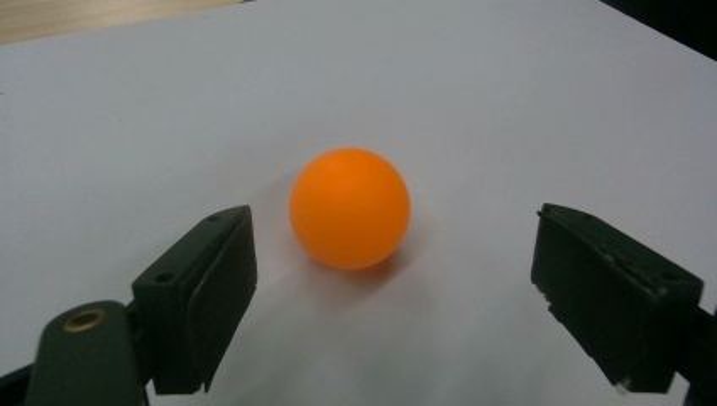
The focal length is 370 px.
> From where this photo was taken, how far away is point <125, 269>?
about 11.9 cm
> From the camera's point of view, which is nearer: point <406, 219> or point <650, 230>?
point <406, 219>
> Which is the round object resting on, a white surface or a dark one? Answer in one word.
White
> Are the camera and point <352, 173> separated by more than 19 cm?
no
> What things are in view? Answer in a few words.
An orange ball, two dark gripper jaws, a white surface
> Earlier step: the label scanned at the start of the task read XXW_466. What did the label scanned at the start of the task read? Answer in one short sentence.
The label read XXW_466.
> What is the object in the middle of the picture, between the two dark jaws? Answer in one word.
Ball
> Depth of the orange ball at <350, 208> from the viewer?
about 10.6 cm
